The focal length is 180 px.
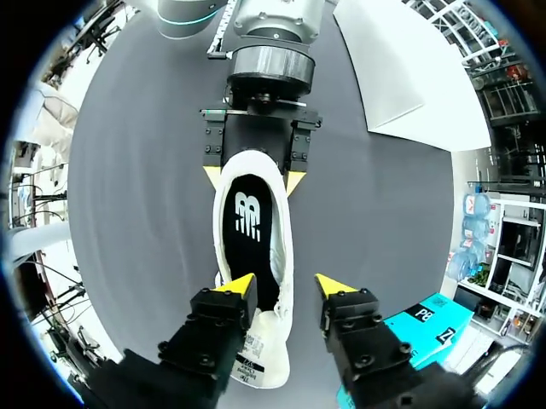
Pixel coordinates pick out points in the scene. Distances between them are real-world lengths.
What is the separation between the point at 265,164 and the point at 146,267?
271 millimetres

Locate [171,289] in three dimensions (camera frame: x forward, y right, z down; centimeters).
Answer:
(23.2, -19.1, 13.3)

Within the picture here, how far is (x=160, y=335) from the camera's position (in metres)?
0.232

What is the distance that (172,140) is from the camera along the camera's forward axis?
21.6 centimetres

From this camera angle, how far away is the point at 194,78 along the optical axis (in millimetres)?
210

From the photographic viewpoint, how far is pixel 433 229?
31.0 centimetres

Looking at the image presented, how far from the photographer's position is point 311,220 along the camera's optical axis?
259 mm

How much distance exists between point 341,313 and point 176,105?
326mm

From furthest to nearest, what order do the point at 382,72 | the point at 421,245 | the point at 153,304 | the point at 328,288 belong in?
the point at 421,245, the point at 153,304, the point at 382,72, the point at 328,288

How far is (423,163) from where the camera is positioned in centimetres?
28.9

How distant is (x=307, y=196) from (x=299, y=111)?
0.403 feet

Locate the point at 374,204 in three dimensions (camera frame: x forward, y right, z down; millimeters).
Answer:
(274, 147, -9)

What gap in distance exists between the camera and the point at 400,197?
28.3 centimetres

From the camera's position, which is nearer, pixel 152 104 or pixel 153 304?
pixel 152 104

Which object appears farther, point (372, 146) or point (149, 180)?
point (372, 146)

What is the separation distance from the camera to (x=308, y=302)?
0.888ft

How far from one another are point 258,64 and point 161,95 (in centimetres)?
24.2

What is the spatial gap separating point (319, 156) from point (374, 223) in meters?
0.145

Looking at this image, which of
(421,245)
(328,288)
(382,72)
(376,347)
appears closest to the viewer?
(376,347)

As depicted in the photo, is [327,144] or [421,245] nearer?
[327,144]

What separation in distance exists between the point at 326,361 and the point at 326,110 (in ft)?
1.688

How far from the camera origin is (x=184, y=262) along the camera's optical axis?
0.767 ft

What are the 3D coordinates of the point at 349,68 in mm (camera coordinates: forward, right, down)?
(248, 121, -271)
